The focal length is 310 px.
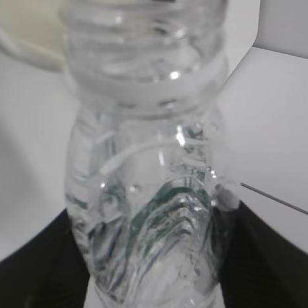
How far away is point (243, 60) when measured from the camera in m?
0.76

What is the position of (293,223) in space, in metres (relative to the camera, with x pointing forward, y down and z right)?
(0.469, 0.102, 0.205)

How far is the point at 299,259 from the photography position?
74 millimetres

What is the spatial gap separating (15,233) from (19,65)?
183 millimetres

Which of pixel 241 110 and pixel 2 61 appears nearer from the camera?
pixel 2 61

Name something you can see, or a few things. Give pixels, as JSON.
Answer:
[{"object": "clear ribbed bottle", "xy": [150, 193]}]

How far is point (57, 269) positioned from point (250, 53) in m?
0.79

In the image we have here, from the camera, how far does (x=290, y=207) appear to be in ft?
1.59

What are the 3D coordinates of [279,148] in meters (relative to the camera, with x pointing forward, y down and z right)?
(0.562, -0.010, 0.225)

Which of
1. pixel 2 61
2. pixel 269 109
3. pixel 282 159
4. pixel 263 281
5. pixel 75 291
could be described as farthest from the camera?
pixel 269 109

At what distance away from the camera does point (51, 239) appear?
0.09m

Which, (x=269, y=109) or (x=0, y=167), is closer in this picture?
(x=0, y=167)

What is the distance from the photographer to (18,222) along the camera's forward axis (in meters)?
0.35

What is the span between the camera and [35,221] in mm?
375

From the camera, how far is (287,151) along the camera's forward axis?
55.5 centimetres

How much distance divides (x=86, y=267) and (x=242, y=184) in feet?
1.52

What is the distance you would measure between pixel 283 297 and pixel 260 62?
0.76 m

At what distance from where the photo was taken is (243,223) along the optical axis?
9.1 cm
